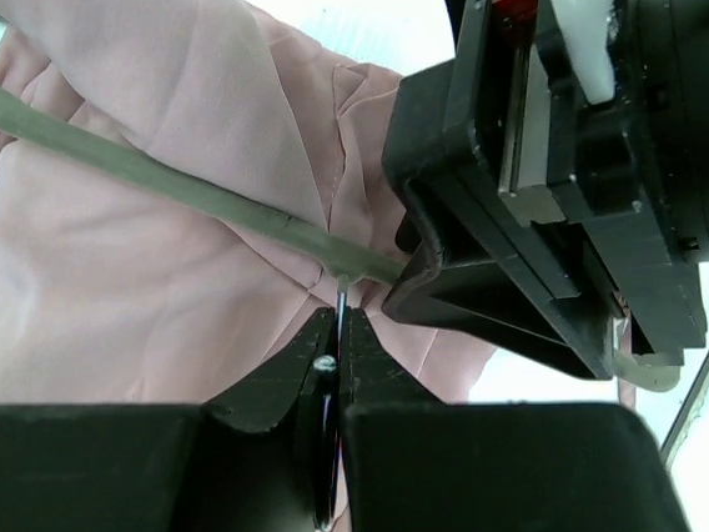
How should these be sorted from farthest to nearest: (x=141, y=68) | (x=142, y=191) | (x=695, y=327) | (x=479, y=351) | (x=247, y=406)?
(x=479, y=351) > (x=142, y=191) > (x=141, y=68) > (x=695, y=327) > (x=247, y=406)

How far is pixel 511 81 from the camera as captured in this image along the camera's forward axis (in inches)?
3.05

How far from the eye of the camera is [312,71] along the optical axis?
0.209 m

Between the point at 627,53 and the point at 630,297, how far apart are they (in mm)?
50

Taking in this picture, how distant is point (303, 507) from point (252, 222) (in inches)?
4.57

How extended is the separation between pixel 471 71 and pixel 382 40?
158 mm

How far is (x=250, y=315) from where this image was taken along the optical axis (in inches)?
8.02

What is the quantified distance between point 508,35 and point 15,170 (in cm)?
18.3

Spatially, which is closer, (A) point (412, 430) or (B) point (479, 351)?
(A) point (412, 430)

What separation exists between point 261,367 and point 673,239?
80 millimetres

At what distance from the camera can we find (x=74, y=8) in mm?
157

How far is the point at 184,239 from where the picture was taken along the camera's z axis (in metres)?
0.200

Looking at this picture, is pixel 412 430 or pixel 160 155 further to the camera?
pixel 160 155

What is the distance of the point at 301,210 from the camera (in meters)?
0.178

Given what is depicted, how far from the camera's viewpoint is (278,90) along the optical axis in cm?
17.4

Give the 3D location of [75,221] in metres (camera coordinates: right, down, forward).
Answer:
(-0.109, -0.017, 0.189)

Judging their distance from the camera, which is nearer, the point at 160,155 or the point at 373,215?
the point at 160,155

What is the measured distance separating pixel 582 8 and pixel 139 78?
145 millimetres

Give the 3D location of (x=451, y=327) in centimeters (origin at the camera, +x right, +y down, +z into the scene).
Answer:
(3.4, 2.1, 16.9)

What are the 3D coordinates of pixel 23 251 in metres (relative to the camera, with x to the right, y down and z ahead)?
(-0.127, -0.006, 0.186)

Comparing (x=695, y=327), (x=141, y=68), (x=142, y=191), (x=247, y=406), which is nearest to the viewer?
(x=247, y=406)

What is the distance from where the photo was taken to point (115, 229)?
19.4cm

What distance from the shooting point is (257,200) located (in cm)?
17.3
